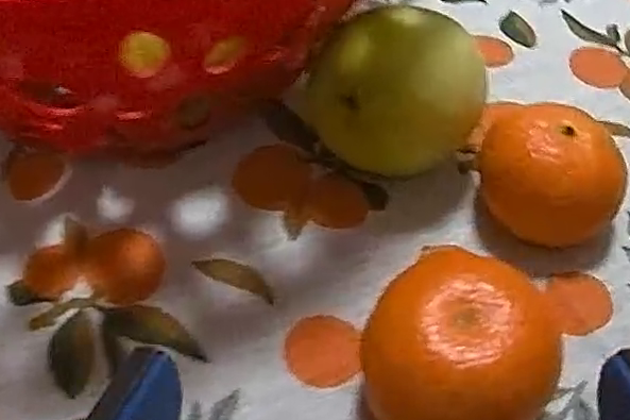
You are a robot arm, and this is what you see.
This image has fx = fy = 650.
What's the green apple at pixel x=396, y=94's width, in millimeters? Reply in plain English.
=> Measured across, the green apple at pixel x=396, y=94 comes to 47mm.
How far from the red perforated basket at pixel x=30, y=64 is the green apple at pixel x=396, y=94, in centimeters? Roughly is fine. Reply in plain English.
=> Going straight from the green apple at pixel x=396, y=94 to the red perforated basket at pixel x=30, y=64 covers 9cm.
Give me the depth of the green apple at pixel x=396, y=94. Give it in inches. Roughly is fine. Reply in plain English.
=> From where the picture was taken, the green apple at pixel x=396, y=94 is about 7in away.
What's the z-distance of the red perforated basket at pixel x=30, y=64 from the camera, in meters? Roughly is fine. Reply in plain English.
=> The red perforated basket at pixel x=30, y=64 has a depth from the camera of 0.12m.
